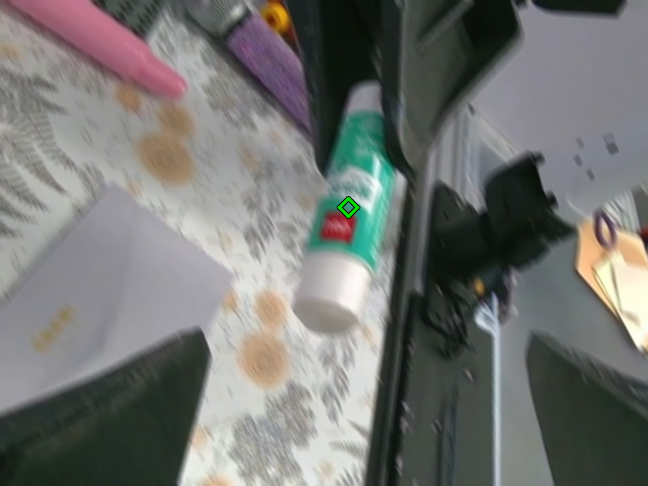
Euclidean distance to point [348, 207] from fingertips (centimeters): 3.7
